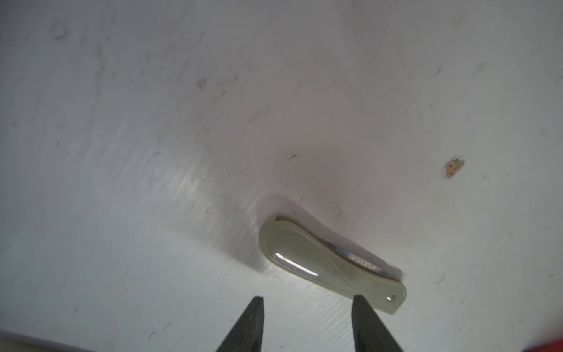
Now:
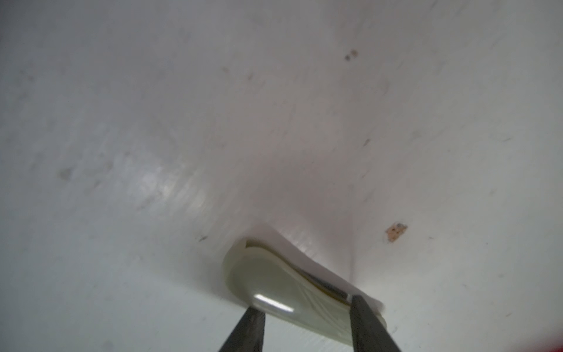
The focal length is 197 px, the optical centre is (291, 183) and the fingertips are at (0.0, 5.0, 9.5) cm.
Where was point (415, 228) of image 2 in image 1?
[471, 165]
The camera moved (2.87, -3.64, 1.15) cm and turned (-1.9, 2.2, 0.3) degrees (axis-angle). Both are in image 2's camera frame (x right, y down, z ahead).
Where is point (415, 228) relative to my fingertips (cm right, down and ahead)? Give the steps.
In image 1: (471, 165)
Lens distortion: small
Corrected for the turn = (471, 165) rotated by (1.9, -2.2, -0.3) degrees = (458, 158)
Parallax in y = 158 − 228 = -70 px
Pixels from centre = 158 − 183 = -25 px
Depth = (focal length × move down − pixels from centre × move ahead) ÷ parallax = (197 × (-3.64) − (-25) × 1.15) ÷ (-70) = (-717.08 − (-28.75)) ÷ (-70) = -688.33 ÷ (-70) = 9.8 cm
Right of the camera ≈ 6.1 cm
Down from the camera ≈ 2.1 cm
Offset = (right, down, depth) − fingertips = (6.1, 2.1, 9.8) − (0.0, 5.0, 9.5) = (6.1, -2.9, 0.3) cm
Would closing now pinch that exact spot? no
